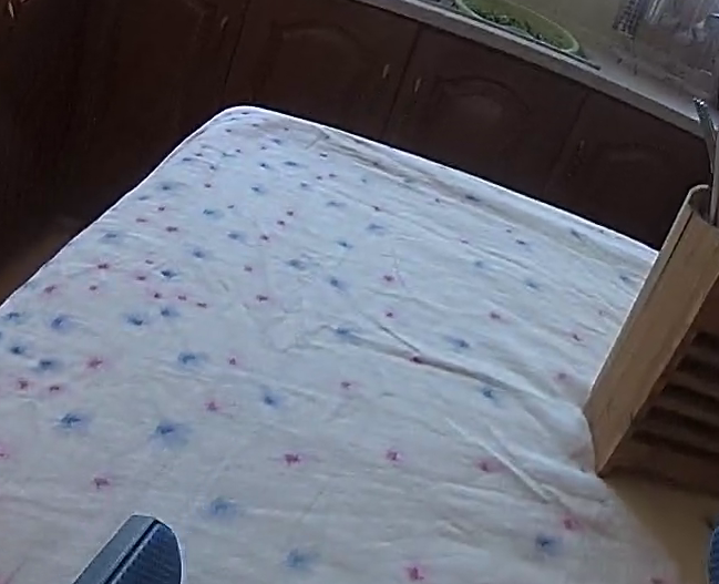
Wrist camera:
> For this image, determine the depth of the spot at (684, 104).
53.9 inches
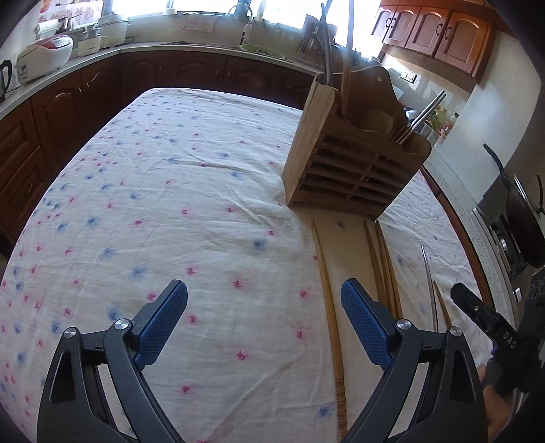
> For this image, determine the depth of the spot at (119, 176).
7.8 inches
